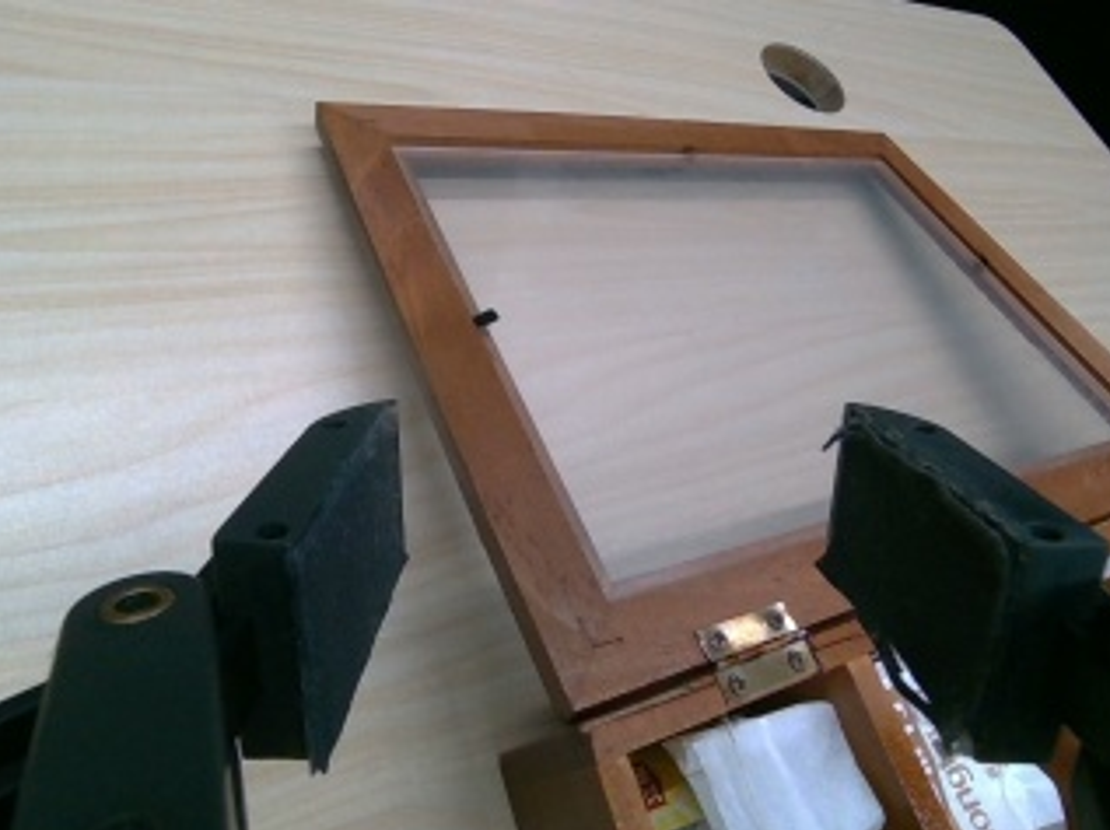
Q: If the items were listed from top to bottom as they appear in the image, would the hinge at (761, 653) come after the lid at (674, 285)?
A: yes
Q: If the photo were read like a map with north at the top, which of the hinge or the lid would be further north?
A: the lid
Q: With pixel x increasing to the right, is the hinge's x-coordinate minus the image centre's x negative or positive?
A: positive
Q: If this image were projected onto a see-through screen, is the hinge on the right or left for viewers on the projector's side?
A: right
